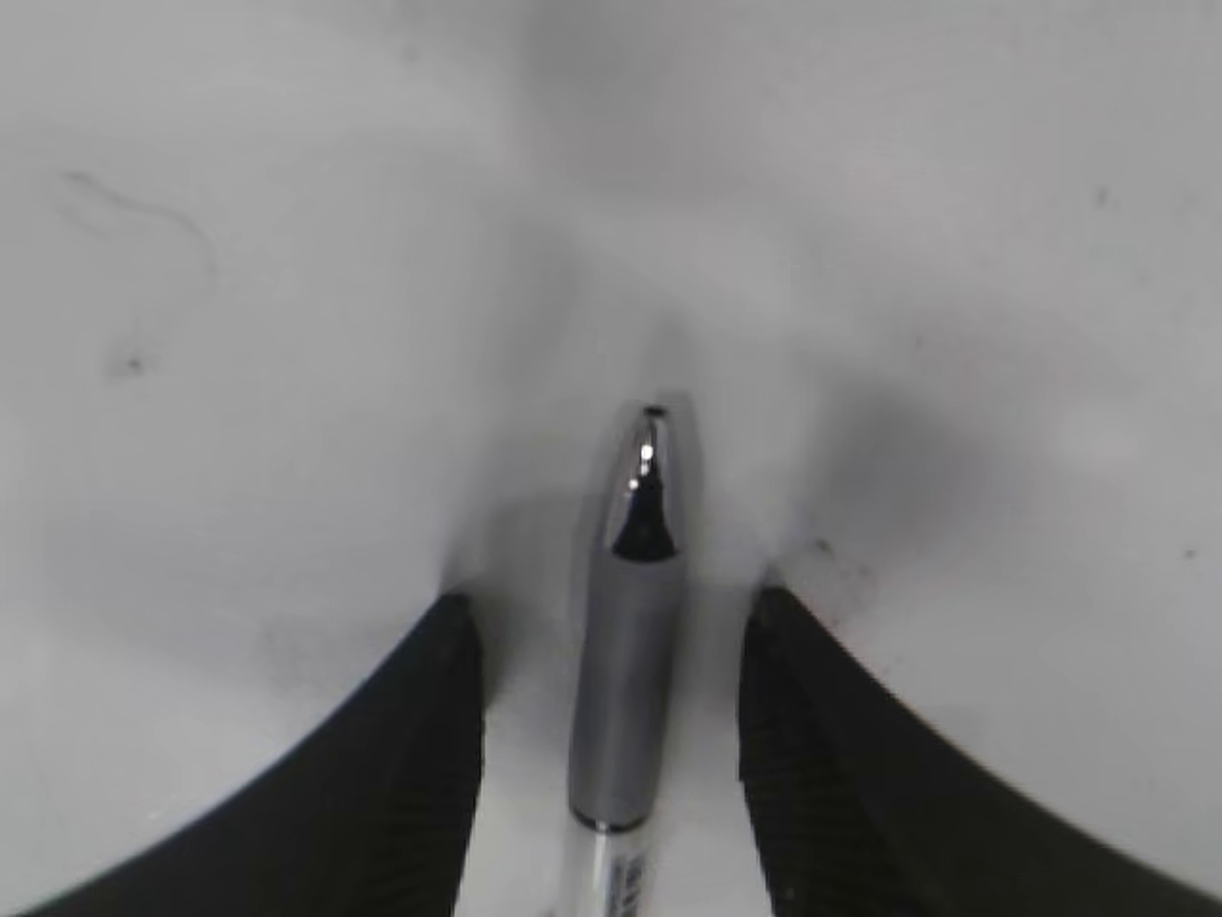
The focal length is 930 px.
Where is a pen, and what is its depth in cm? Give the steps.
Location: (638, 564)
Endpoints: (580, 658), (671, 669)
Size in pixels = sqrt((671 - 580)**2 + (669 - 658)**2) = 92 px
Physical size ~ 1.1 cm
Depth = focal length * physical size / size in pixels = 930 * 1.1 / 92 = 11.1 cm
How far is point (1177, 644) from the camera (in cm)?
11.9
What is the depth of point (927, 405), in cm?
10.5
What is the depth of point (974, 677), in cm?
12.2
